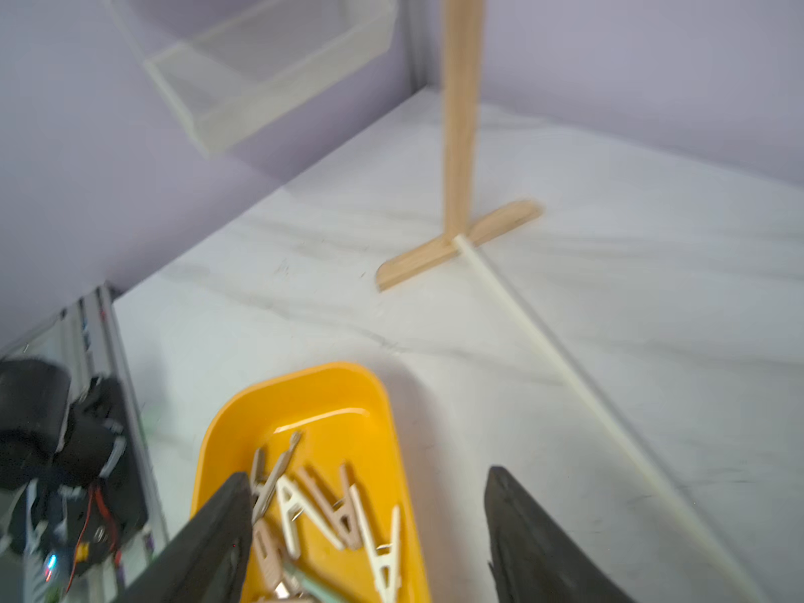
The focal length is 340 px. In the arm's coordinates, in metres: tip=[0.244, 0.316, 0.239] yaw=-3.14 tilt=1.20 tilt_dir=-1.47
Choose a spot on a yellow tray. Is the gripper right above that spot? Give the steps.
Yellow tray: at (327, 400)
Where the gripper would land: (423, 559)
Error right in the picture: about -0.084 m
Error up in the picture: about 0.122 m
Picture right, in the arm's axes = (cos(yaw), sin(yaw)) = (cos(-3.14), sin(-3.14)) = (-1.000, -0.002)
Picture up, in the arm's axes = (-sin(yaw), cos(yaw)) = (0.002, -1.000)
Move = error right * picture right + error up * picture up = -0.084 * (-1.000, -0.002) + 0.122 * (0.002, -1.000) = (0.084, -0.122) m
Target = tip + move = (0.244, 0.316) + (0.084, -0.122) = (0.328, 0.194) m
Length of the move = sqrt(0.084^2 + (-0.122)^2) = 0.148 m
Lined up (within 0.02 m)? 0.148 >= 0.02, so no
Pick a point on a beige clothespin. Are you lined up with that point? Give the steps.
Beige clothespin: at (341, 516)
Where the gripper would land: (423, 559)
Error right in the picture: about -0.068 m
Error up in the picture: about 0.032 m
Picture right, in the arm's axes = (cos(yaw), sin(yaw)) = (cos(-3.14), sin(-3.14)) = (-1.000, -0.002)
Picture up, in the arm's axes = (-sin(yaw), cos(yaw)) = (0.002, -1.000)
Move = error right * picture right + error up * picture up = -0.068 * (-1.000, -0.002) + 0.032 * (0.002, -1.000) = (0.068, -0.032) m
Target = tip + move = (0.244, 0.316) + (0.068, -0.032) = (0.312, 0.284) m
Length of the move = sqrt(0.068^2 + (-0.032)^2) = 0.075 m
Lined up (within 0.02 m)? 0.075 >= 0.02, so no
